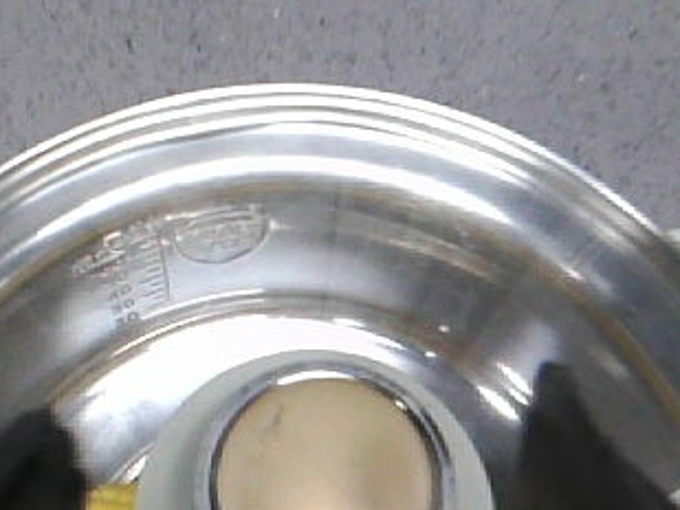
**Question:** Say the depth of the point at column 447, row 377. Use cm.
**Answer:** 32.8

**Question:** What's the range from the camera to the point at column 452, row 330 (cm)?
**Answer:** 32.2

**Question:** What is the depth value of the point at column 628, row 71 (cm)?
**Answer:** 48.8

**Question:** distance from camera to the point at column 269, row 231 (cm)?
**Answer:** 30.3

**Question:** camera to the point at column 185, row 218 distance pls
Use cm.
**Answer:** 29.2

